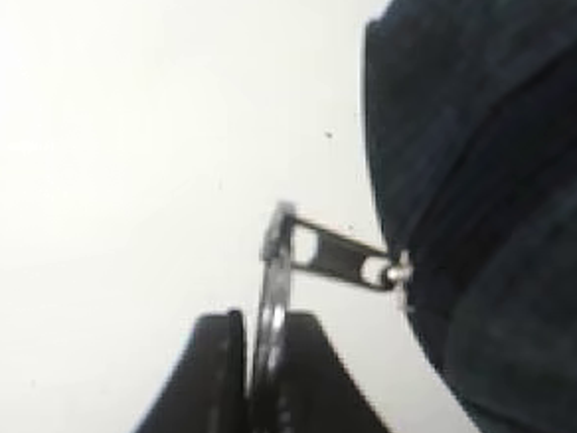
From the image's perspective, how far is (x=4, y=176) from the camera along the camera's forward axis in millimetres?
324

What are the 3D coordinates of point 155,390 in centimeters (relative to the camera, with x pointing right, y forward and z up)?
(-3.7, 26.7, -4.7)

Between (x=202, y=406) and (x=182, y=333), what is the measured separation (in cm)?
18.4

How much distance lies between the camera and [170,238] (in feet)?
0.962

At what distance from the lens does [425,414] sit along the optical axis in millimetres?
245

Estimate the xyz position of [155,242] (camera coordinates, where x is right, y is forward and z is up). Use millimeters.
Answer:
(-41, 294, -8)

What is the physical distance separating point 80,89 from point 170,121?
41mm

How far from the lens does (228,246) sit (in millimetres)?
286

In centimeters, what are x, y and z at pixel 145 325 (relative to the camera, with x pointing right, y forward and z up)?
(-4.1, 27.9, -3.1)

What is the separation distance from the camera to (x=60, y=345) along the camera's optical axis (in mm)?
283

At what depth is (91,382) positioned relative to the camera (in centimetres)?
27.4

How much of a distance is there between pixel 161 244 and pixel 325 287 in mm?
54

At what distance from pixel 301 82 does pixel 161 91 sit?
4.9 centimetres

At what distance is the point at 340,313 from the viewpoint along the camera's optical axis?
26.6 centimetres

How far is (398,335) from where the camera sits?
0.258 meters

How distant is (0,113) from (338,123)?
0.125 m

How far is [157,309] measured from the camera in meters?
0.281
